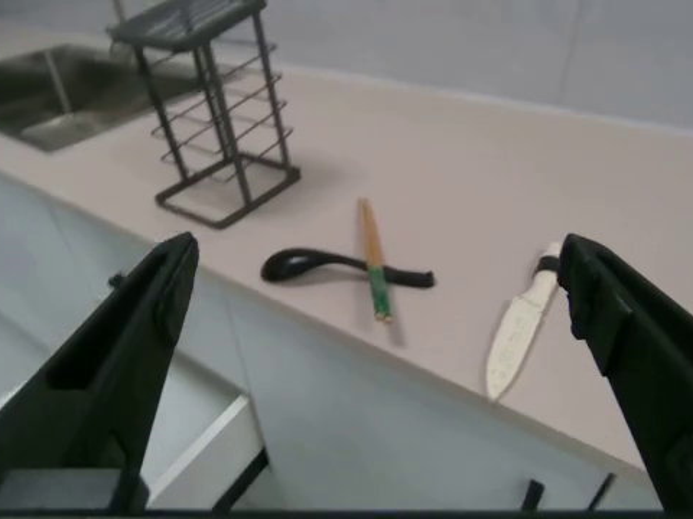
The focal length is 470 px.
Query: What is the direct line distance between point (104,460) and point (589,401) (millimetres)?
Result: 349
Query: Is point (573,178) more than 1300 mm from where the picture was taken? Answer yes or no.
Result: no
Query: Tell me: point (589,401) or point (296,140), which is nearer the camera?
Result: point (589,401)
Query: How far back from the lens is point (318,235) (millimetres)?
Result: 514
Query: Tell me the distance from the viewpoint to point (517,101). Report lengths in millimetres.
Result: 801
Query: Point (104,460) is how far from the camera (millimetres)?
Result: 74
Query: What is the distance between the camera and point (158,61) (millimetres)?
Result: 1105
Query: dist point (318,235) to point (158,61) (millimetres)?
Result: 852
